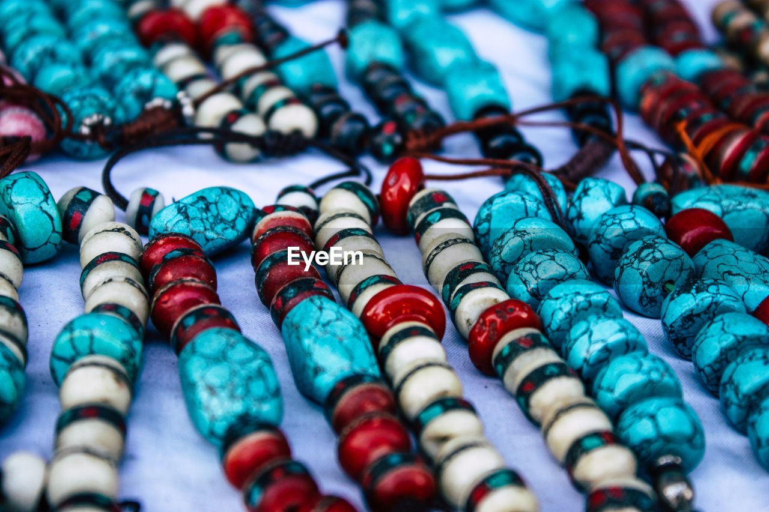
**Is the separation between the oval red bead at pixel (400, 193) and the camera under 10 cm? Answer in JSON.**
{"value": false}

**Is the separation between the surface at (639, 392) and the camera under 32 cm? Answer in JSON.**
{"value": true}

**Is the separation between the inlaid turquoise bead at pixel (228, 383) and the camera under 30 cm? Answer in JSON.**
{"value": true}

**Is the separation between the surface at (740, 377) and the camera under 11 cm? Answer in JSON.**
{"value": false}

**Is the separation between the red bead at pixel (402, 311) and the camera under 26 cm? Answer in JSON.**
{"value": true}

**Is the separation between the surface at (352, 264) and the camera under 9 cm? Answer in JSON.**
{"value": false}

